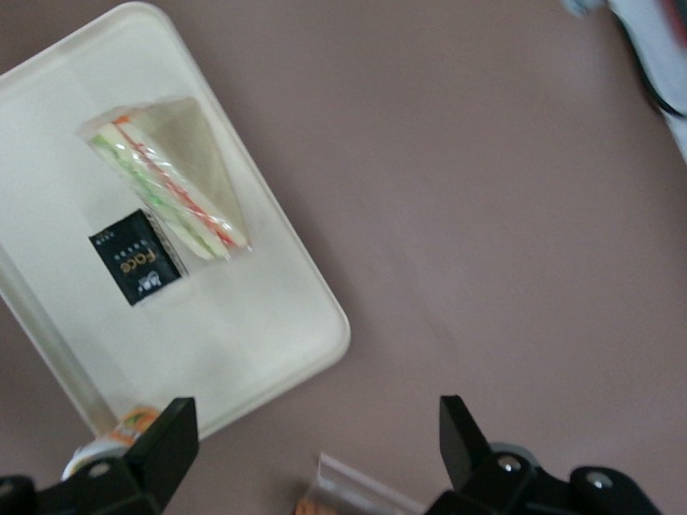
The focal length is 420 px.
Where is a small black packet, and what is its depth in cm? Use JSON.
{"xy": [134, 258], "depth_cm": 36.6}
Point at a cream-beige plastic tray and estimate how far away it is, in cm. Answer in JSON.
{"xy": [248, 343], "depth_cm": 40.2}
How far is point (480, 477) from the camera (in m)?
0.091
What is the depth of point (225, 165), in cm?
39.3
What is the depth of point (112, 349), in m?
0.399
